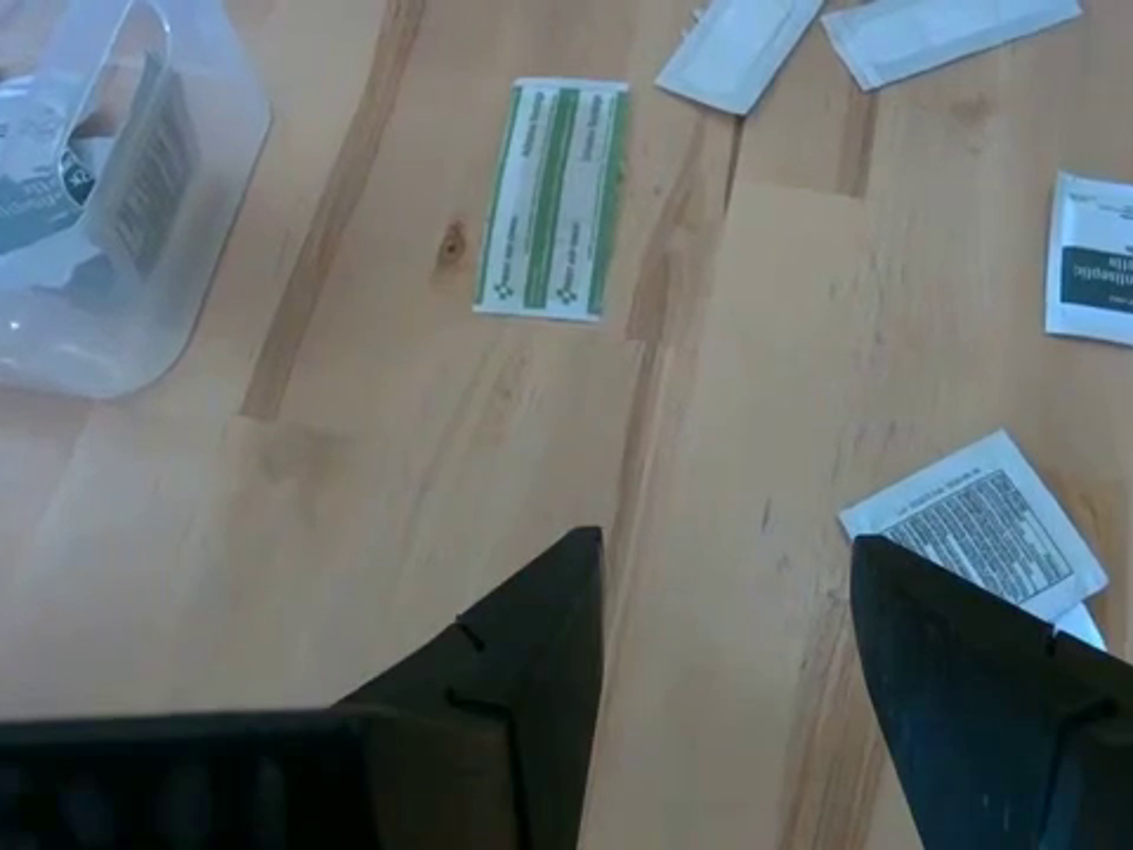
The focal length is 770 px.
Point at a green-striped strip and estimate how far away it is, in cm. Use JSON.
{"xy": [555, 161], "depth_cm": 25.2}
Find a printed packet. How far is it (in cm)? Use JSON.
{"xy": [980, 525], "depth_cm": 21.3}
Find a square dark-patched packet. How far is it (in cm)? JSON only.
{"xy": [1131, 265], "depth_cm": 24.0}
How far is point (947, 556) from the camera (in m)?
0.210
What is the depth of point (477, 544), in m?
0.215
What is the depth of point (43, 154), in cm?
17.3
